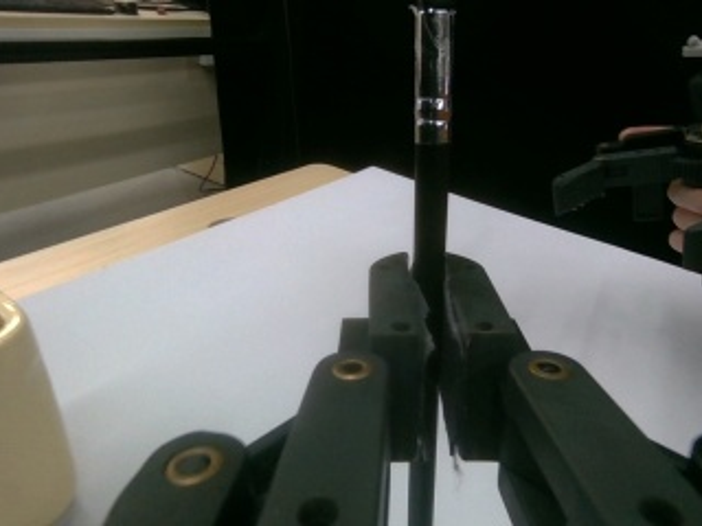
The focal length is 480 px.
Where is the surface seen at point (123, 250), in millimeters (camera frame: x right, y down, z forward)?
(-224, -12, 484)

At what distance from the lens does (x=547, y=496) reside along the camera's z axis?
0.212 feet

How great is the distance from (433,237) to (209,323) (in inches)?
11.97

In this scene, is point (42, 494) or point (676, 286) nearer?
point (42, 494)

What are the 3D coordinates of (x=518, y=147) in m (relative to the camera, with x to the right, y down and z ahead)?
(0.384, -0.263, 1.062)

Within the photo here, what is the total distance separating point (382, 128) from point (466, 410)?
1.31 meters

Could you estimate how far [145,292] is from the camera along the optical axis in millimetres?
393

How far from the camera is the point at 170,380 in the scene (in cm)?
31.3

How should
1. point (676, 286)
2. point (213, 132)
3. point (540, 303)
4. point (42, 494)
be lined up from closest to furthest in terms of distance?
point (42, 494)
point (540, 303)
point (676, 286)
point (213, 132)

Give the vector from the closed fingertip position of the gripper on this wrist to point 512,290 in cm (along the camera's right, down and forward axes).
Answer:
(13.6, 1.8, 32.6)

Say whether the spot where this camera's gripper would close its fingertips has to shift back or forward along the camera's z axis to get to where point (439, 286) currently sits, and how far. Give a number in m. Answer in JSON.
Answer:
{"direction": "back", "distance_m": 0.020}

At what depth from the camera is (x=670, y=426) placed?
12.08 inches

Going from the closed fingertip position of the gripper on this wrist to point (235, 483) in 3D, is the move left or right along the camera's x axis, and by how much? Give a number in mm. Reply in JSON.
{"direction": "left", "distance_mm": 29}

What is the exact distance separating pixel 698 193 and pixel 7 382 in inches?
14.25

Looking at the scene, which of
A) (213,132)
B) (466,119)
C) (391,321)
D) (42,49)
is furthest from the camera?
(213,132)

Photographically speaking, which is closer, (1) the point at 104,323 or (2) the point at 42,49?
(1) the point at 104,323

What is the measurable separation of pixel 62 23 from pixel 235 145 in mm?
516

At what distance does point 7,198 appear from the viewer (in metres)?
1.35

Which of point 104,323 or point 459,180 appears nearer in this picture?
point 104,323

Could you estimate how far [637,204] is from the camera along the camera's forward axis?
0.30m

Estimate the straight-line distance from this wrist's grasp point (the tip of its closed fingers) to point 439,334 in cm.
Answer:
2.1

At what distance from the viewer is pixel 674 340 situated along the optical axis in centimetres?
38.7

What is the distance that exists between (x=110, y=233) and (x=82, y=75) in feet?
3.77

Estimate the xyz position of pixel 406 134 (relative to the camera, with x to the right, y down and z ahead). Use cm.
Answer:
(15.2, -34.5, 127.0)

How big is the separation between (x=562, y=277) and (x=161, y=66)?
1.54 m

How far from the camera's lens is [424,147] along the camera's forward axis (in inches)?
3.42

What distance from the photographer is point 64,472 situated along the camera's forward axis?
220 millimetres
